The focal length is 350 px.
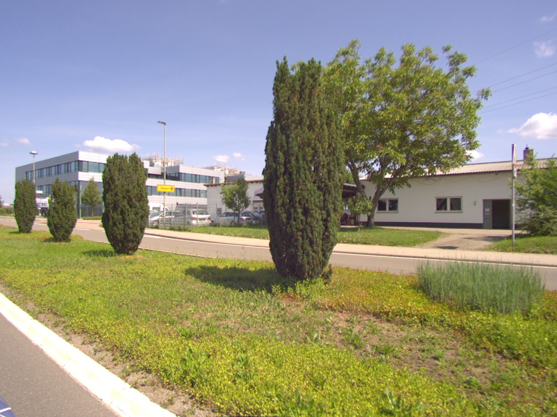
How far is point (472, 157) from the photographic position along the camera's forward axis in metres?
21.7

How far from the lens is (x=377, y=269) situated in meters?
9.38

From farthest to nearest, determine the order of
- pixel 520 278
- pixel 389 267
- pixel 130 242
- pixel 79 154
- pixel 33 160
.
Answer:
pixel 79 154 → pixel 33 160 → pixel 130 242 → pixel 389 267 → pixel 520 278

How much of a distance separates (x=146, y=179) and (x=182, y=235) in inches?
456

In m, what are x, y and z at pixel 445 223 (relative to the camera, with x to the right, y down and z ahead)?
(13.07, 1.16, 28.61)

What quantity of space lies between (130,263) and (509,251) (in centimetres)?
1223

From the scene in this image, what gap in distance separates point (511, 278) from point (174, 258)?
8.62 m

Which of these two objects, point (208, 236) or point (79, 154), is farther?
point (79, 154)

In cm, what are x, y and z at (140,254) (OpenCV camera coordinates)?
(-476, 155, 1161)

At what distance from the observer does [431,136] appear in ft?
67.5

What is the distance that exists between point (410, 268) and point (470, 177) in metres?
21.6

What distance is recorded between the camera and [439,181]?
28910 mm

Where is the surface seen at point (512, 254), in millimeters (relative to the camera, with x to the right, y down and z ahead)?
(7319, 1421, 11537)

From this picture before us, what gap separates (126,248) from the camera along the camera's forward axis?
34.1ft

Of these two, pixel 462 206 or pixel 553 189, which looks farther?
pixel 462 206

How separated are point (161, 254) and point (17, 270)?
433 cm

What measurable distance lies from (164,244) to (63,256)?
601 centimetres

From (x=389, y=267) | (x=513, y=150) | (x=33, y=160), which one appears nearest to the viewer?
(x=389, y=267)

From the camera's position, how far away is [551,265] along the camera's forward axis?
960 centimetres

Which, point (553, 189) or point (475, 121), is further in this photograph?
point (475, 121)

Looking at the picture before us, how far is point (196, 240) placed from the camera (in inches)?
703

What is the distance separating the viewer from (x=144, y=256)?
11047mm

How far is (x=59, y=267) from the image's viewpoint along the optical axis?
8928mm
